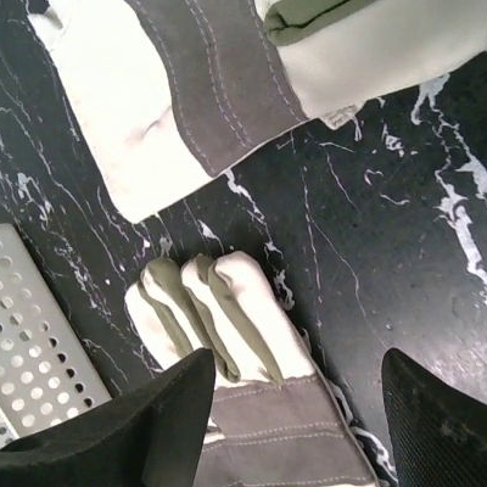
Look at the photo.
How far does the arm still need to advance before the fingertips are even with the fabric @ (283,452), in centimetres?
4.3 centimetres
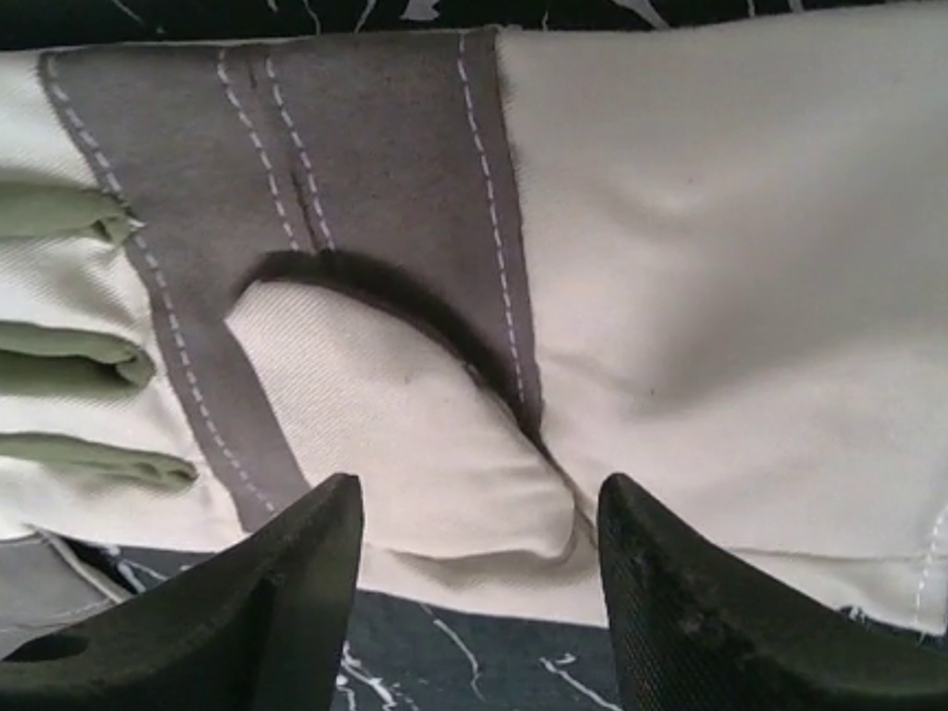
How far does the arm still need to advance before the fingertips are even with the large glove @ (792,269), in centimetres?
1.8 centimetres
